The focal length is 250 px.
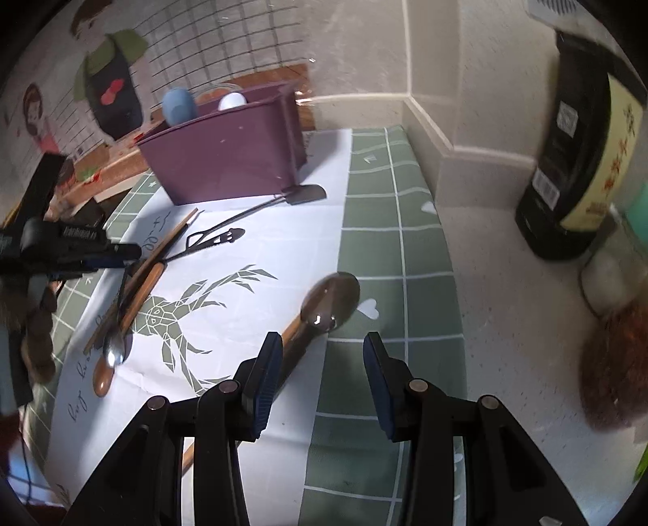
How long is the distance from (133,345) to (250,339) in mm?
119

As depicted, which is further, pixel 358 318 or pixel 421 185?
pixel 421 185

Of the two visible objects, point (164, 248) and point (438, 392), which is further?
point (164, 248)

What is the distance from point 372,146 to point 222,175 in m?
0.186

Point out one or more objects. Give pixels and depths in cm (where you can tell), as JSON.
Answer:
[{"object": "white deer-print cloth", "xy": [251, 250], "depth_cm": 20.8}, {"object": "black spatula", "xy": [304, 194], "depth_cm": 24.2}, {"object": "green grid mat", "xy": [385, 242], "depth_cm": 19.0}, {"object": "dark bottle", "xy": [579, 161]}, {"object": "slotted metal utensil", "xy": [215, 238], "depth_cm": 22.5}, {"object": "dark spoon", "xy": [332, 301], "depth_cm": 16.6}]

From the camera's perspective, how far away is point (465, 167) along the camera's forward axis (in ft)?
0.583

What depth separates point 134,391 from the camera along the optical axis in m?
0.139

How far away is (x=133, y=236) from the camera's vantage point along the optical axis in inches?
10.13

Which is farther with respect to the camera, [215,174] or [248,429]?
[215,174]

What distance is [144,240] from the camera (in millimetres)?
248

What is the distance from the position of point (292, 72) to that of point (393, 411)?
409 millimetres

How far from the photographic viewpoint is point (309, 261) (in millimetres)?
192

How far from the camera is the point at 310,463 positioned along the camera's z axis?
107mm

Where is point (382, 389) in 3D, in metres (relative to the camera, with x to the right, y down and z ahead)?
(0.021, 0.040, 0.079)

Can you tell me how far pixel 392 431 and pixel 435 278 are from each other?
0.397 ft

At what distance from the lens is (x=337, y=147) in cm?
30.1

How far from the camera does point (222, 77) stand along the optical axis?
280 millimetres

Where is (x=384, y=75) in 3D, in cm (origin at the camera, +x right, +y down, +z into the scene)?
(8.9, -29.2, 26.9)
